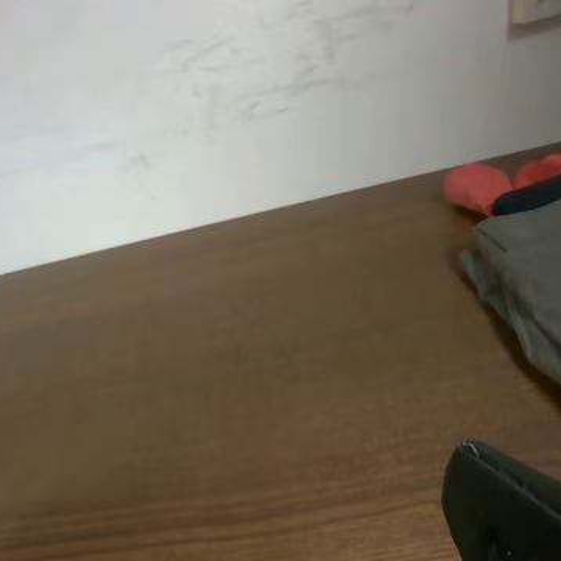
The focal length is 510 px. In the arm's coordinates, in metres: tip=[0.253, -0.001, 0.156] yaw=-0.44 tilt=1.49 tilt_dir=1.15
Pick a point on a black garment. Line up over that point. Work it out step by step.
Black garment: at (522, 200)
Spot straight below the gripper: below the picture
Offset right in the picture ≈ 0.237 m
Offset up in the picture ≈ 0.338 m
Picture right, in the arm's axes = (cos(yaw), sin(yaw)) = (cos(-0.44), sin(-0.44)) = (0.905, -0.426)
Picture up, in the arm's axes = (-sin(yaw), cos(yaw)) = (0.426, 0.905)
Move = offset right * picture right + offset up * picture up = 0.237 * (0.905, -0.426) + 0.338 * (0.426, 0.905) = (0.358, 0.205) m
New position = tip + move = (0.253, -0.001) + (0.358, 0.205) = (0.611, 0.204) m
Length of the move = sqrt(0.358^2 + 0.205^2) = 0.413 m
Lined up before moving (within 0.02 m)? 0.413 >= 0.02, so no
